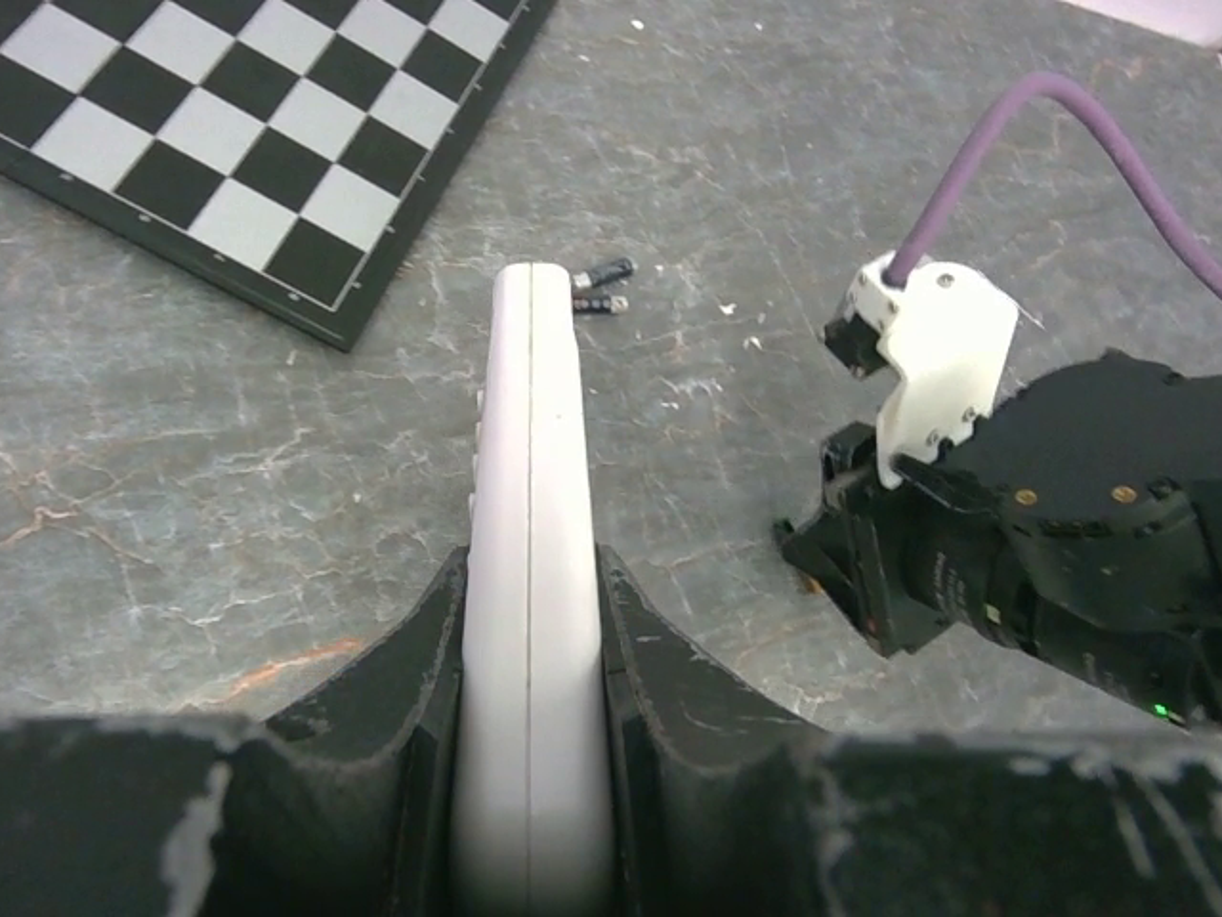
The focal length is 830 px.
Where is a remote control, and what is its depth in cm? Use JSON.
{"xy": [531, 421], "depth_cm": 12.7}
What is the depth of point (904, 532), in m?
0.316
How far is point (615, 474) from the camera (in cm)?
41.7
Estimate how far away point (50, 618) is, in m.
0.316
